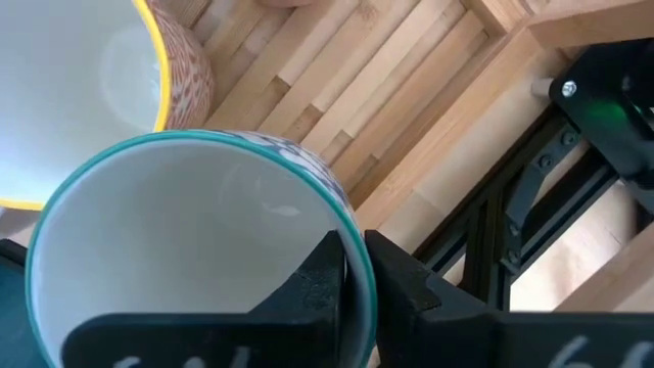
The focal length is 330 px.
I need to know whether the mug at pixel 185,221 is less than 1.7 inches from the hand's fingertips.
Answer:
No.
